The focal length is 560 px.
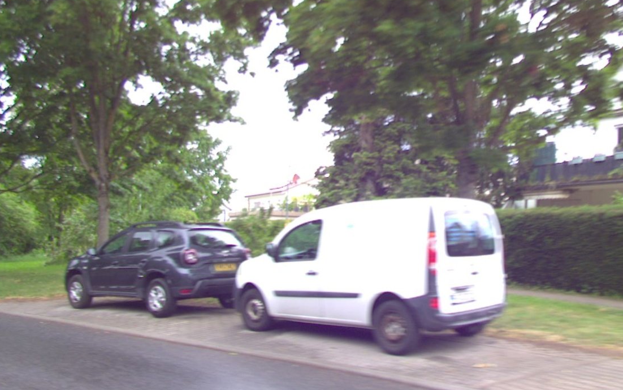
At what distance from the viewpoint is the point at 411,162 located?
23.2 meters

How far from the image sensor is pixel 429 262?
19.9 feet

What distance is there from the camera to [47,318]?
1047 centimetres

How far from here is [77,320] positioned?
32.7 feet

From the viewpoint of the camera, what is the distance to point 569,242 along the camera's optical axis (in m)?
12.5

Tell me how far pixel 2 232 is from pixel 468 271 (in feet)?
121

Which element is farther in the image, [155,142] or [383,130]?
[383,130]

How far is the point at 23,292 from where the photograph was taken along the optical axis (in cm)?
1515

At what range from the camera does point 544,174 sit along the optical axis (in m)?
23.6

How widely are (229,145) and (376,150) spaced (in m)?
58.7

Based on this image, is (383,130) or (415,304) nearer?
(415,304)

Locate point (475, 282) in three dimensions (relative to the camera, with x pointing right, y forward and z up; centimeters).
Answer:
(196, 650, -100)

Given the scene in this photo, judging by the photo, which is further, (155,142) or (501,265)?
(155,142)

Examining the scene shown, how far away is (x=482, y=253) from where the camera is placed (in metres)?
6.63

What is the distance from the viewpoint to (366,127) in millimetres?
22941

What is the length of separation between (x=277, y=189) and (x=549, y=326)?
58816mm

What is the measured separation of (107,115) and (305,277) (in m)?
10.5

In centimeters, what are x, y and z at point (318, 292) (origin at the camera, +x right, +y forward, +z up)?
(9, 722, -121)

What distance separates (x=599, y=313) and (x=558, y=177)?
15.3m

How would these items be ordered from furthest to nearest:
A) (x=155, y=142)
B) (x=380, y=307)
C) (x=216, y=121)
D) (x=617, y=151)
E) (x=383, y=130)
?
(x=383, y=130), (x=617, y=151), (x=155, y=142), (x=216, y=121), (x=380, y=307)

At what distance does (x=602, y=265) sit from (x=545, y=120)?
11.5 ft

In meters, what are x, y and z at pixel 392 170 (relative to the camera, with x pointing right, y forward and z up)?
(3.27, 22.48, 0.94)

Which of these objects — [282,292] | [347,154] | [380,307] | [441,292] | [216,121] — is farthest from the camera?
[347,154]
